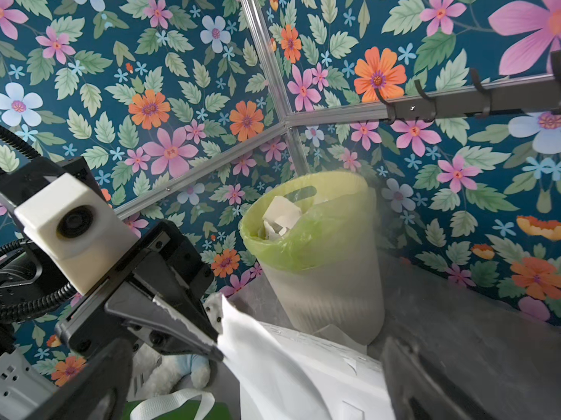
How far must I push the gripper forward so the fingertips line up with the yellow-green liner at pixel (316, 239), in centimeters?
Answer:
27 centimeters
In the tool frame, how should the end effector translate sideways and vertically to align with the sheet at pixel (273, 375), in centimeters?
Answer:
right by 1 centimeter, down by 4 centimeters
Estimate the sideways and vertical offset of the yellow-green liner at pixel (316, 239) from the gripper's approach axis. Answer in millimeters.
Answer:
right by 100 millimeters, down by 134 millimeters
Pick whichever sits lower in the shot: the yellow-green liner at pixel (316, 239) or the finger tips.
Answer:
the finger tips
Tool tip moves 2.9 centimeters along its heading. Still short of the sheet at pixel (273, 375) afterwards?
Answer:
no
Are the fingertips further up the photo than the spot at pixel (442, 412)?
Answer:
yes
